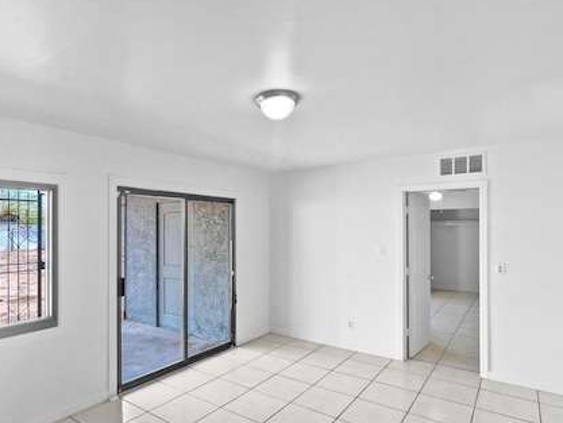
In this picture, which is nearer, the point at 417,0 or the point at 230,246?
the point at 417,0

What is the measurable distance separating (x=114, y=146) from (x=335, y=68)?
238 cm

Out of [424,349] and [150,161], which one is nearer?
[150,161]

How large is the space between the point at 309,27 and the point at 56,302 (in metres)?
2.88

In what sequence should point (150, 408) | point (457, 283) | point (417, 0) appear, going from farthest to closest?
point (457, 283)
point (150, 408)
point (417, 0)

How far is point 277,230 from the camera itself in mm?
5588

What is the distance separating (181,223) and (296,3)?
350 centimetres

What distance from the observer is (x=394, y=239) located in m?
4.61

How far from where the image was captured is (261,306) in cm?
546

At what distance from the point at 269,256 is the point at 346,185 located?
62.6 inches

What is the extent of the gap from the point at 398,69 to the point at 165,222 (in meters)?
4.08

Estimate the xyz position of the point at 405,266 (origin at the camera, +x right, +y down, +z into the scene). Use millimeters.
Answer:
(1464, 670, 4619)

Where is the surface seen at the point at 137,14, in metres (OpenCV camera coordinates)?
(-0.59, -0.80, 1.50)

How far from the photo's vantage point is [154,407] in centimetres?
323

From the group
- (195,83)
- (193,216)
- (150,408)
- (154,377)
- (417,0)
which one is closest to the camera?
(417,0)

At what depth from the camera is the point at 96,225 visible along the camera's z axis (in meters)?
3.31

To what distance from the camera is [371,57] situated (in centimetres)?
197

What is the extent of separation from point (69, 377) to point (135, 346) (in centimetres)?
175

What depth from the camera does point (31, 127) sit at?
2.89 metres

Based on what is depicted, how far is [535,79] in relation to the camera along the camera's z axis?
2347mm

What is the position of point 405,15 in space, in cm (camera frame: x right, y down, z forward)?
(50, -80, 160)

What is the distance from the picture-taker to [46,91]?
2.25 m

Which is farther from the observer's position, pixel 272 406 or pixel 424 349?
pixel 424 349
